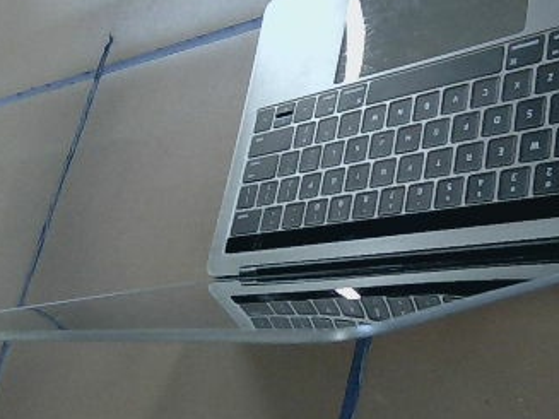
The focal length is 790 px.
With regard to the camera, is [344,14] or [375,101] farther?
[344,14]

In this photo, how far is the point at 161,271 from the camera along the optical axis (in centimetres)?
57.8

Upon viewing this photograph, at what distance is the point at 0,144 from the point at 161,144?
12.20 inches

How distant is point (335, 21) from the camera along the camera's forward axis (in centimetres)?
53.0

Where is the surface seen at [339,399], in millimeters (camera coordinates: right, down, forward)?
(31, 100, 414)

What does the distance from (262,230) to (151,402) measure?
0.139 metres

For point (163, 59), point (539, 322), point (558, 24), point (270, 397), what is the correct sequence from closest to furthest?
point (539, 322), point (558, 24), point (270, 397), point (163, 59)

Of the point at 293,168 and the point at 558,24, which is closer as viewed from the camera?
the point at 558,24

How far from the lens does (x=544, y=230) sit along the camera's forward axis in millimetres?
352

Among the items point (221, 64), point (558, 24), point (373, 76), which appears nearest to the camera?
point (558, 24)

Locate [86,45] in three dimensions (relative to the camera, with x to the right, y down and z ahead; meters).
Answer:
(-0.190, -0.162, 0.822)

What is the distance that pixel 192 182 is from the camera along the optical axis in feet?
1.947

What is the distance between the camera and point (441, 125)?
1.392 ft

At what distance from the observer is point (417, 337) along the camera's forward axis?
392 millimetres

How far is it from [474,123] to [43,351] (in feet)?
1.352

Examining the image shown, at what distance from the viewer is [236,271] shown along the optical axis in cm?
50.4

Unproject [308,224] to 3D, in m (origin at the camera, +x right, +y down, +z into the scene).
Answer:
(0.017, 0.009, 0.471)

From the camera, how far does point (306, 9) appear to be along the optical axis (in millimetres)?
559

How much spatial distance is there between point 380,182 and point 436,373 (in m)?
0.118

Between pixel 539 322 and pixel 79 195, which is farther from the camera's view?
pixel 79 195

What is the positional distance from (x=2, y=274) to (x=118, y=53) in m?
0.230

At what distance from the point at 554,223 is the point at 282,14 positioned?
0.296m

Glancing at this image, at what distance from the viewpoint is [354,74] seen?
1.626 feet
